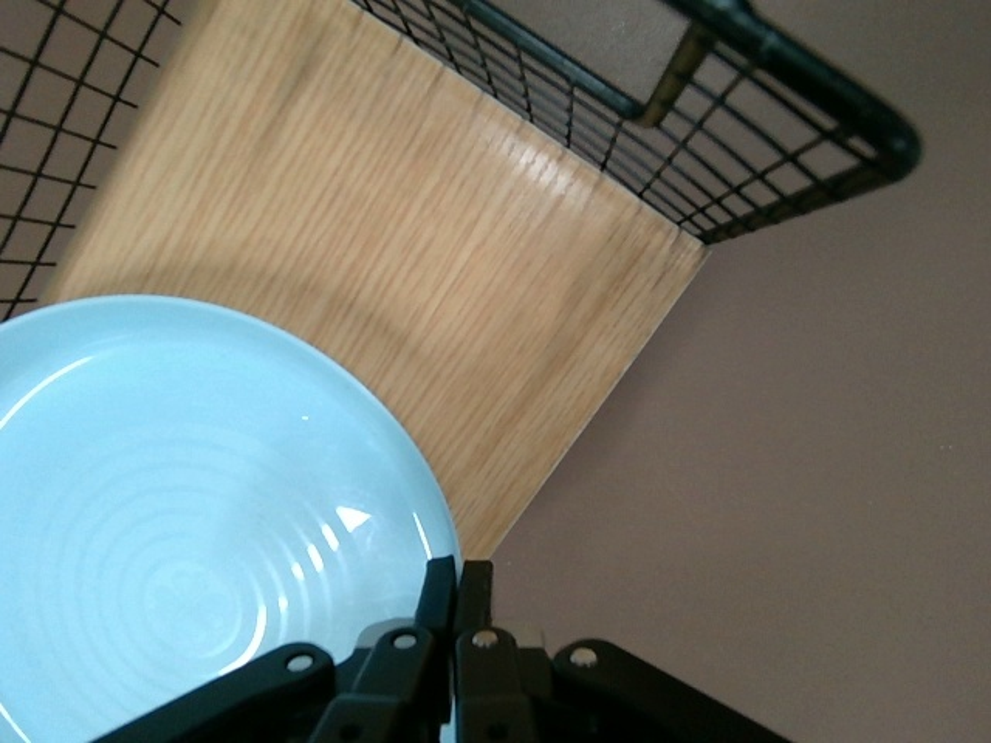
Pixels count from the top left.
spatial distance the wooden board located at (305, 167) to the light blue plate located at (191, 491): 0.095 m
